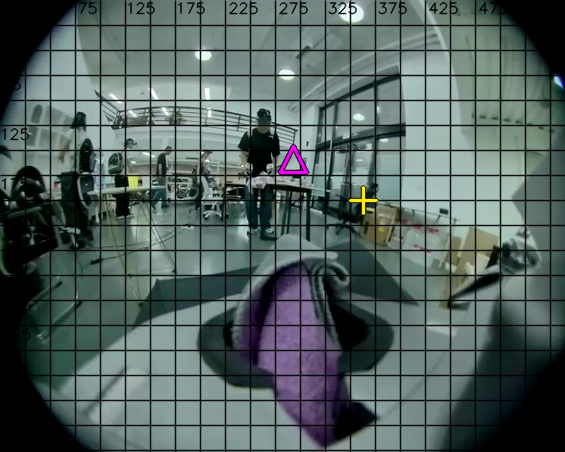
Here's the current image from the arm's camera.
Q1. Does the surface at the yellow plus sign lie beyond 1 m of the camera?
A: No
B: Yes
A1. B: Yes

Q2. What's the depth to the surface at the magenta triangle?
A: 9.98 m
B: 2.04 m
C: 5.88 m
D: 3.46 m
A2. C: 5.88 m

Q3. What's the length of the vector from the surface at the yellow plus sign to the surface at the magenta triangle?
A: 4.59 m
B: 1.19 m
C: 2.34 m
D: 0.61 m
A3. A: 4.59 m

